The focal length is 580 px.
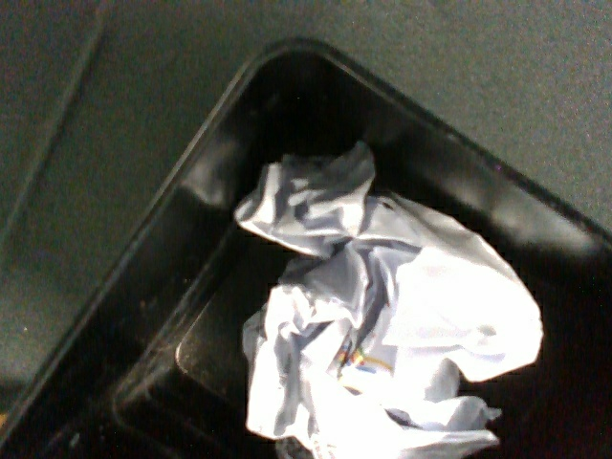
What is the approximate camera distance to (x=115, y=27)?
21.6cm

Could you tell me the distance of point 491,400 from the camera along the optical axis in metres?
0.159

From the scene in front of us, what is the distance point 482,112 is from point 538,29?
0.118 ft

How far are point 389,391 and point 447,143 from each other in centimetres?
6.3

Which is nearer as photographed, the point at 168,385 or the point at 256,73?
the point at 256,73

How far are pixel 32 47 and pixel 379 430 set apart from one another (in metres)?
0.185

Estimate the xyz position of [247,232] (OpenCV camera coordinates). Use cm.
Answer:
(-2.2, 0.1, 21.1)

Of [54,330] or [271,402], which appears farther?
[54,330]

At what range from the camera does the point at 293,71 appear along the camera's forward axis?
9.3cm

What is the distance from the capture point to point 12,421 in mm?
85

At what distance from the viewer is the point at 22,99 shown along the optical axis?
0.218 m

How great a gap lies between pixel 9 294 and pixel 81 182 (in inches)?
1.97

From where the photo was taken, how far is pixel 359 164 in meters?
0.119

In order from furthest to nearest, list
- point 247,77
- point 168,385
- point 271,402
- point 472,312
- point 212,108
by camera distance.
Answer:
1. point 212,108
2. point 168,385
3. point 271,402
4. point 472,312
5. point 247,77

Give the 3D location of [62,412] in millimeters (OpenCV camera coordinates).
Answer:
(-47, 35, 112)

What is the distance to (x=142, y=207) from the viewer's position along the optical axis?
218 mm

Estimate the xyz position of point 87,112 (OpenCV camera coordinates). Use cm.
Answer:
(-8.1, -4.4, 21.7)

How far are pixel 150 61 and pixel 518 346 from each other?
16.7cm

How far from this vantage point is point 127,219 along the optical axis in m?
0.218

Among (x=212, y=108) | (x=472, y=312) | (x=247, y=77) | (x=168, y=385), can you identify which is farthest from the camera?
(x=212, y=108)

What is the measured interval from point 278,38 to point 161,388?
0.130 metres

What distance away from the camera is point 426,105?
0.215 meters

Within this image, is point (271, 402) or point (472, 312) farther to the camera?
point (271, 402)
